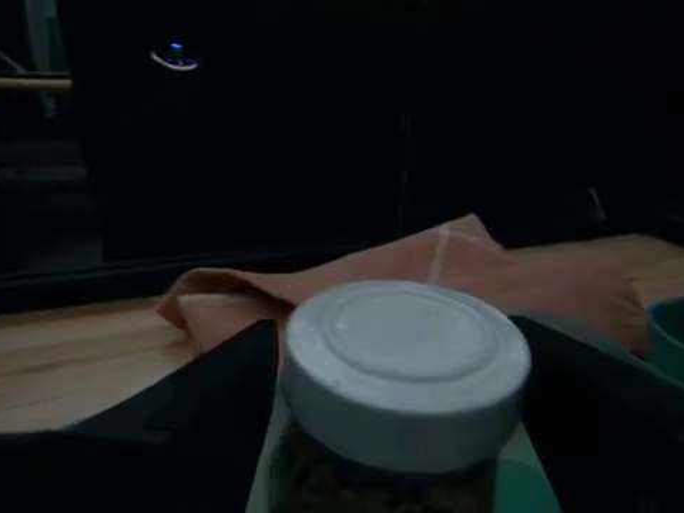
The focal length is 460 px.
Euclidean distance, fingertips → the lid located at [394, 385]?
4.2cm
